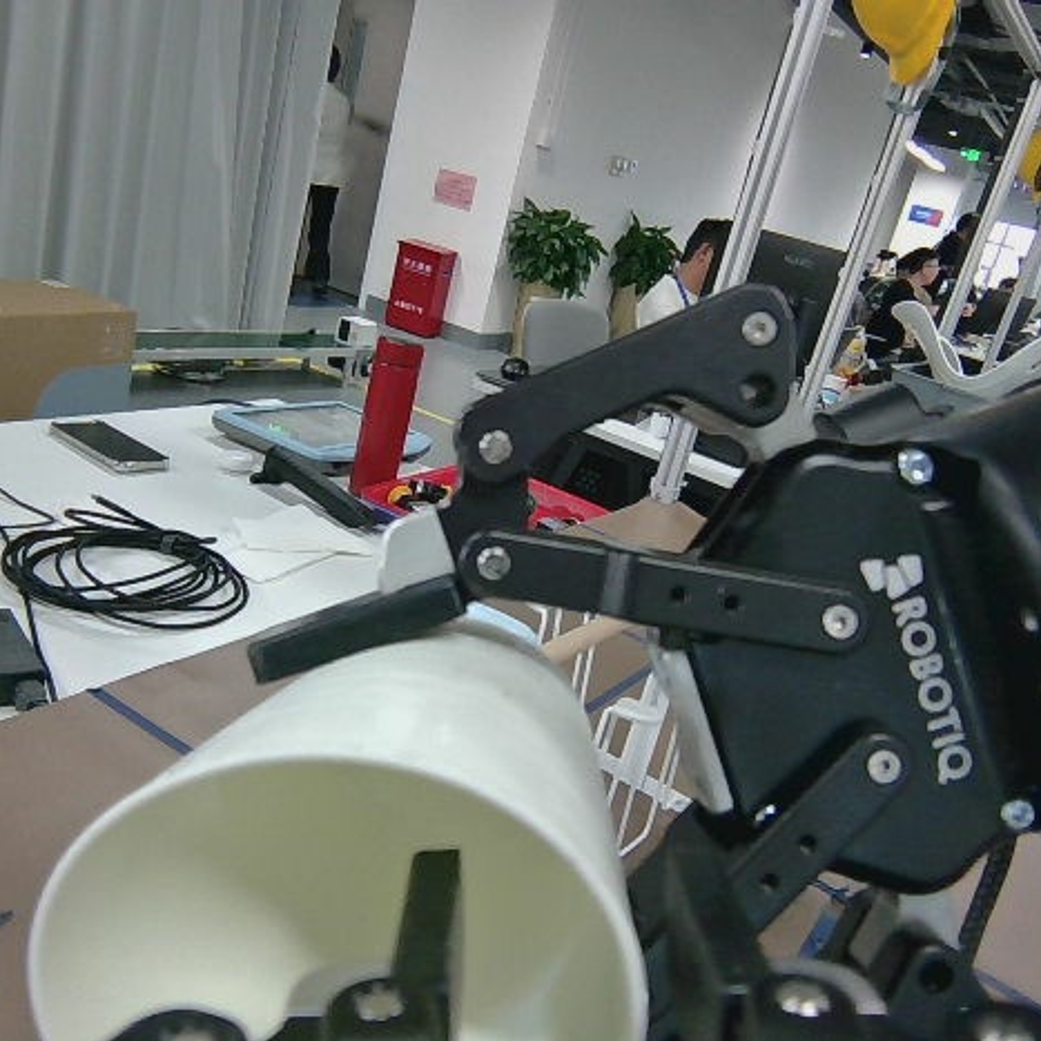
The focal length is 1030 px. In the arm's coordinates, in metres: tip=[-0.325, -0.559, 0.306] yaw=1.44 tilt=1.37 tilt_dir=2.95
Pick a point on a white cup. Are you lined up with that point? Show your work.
White cup: at (237, 890)
Spot straight below the gripper: (564, 968)
Gap right in the picture ≈ -0.054 m
Gap up in the picture ≈ 0.017 m
Picture right, in the arm's axes = (cos(yaw), sin(yaw)) = (cos(1.44), sin(1.44)) = (0.130, 0.991)
Picture up, in the arm's axes = (-sin(yaw), cos(yaw)) = (-0.991, 0.130)
Move = gap right × picture right + gap up × picture up = -0.054 × (0.130, 0.991) + 0.017 × (-0.991, 0.130) = (-0.024, -0.051) m
Goal = tip + move = (-0.325, -0.559) + (-0.024, -0.051) = (-0.349, -0.610) m
Distance to move = √((-0.024)² + (-0.051)²) = 0.056 m
Lined up (within 0.02 m)? 0.056 ≥ 0.02, so no
